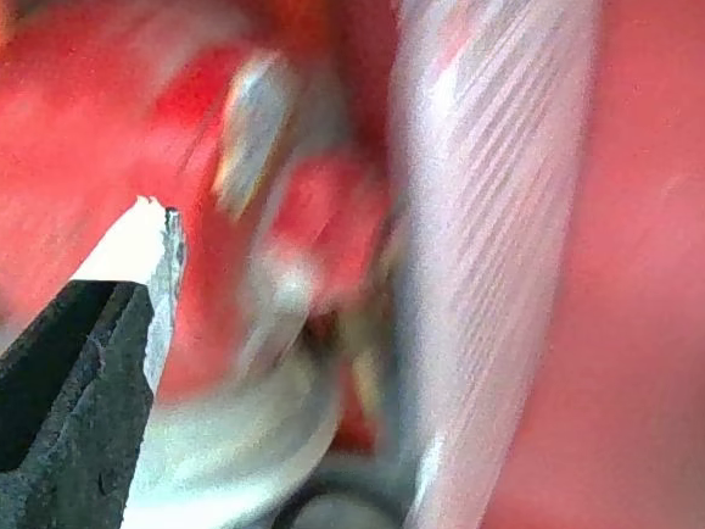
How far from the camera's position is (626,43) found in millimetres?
224

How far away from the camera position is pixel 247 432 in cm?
25.4

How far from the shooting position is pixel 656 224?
0.251m

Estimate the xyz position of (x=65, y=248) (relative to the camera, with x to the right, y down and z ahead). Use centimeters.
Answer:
(-6.8, -0.4, 19.4)

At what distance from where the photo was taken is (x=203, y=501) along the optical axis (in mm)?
256

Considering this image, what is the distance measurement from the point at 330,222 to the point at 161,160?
0.043 metres

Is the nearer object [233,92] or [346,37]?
[233,92]

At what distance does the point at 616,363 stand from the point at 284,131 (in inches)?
6.46

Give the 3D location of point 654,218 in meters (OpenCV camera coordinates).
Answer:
(0.099, -0.015, 0.250)

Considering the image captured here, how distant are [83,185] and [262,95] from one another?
46 mm

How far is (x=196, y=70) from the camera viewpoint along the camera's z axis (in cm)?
18.4

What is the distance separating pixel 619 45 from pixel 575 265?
0.081 metres

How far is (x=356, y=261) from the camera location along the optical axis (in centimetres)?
20.0

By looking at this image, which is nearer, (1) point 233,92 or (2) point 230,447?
(1) point 233,92

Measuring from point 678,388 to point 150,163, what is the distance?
0.670 feet

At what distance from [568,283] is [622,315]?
2.3cm

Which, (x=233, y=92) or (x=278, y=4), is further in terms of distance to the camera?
(x=278, y=4)

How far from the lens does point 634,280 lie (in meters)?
0.266

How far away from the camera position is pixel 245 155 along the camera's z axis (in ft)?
0.608

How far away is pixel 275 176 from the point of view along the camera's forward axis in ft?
0.642

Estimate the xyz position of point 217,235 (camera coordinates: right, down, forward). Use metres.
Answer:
(-0.031, -0.007, 0.188)
